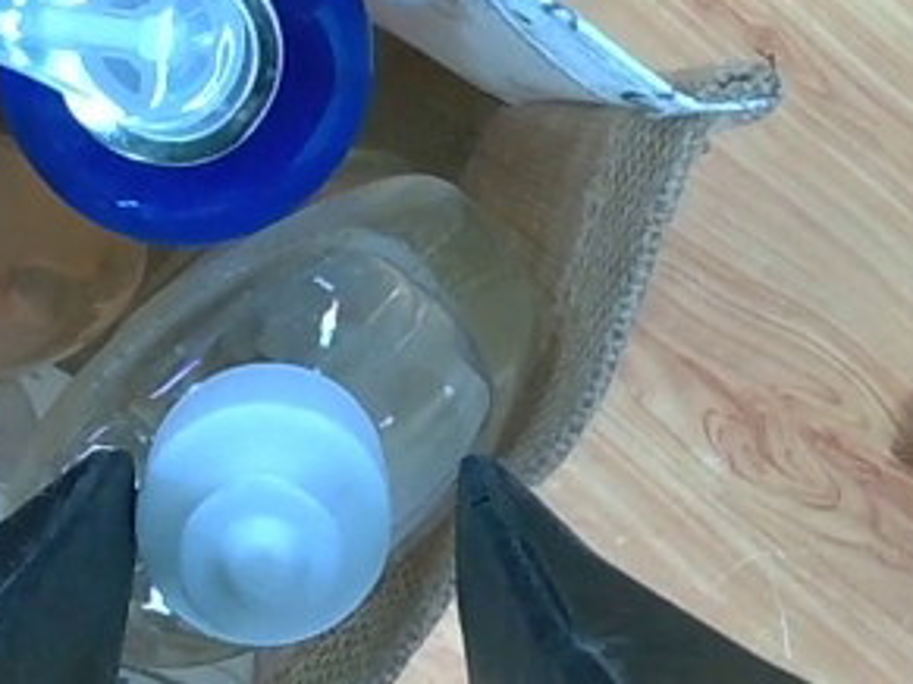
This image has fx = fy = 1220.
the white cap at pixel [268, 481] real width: 2.8 centimetres.
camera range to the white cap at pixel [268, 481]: 13.5 centimetres.
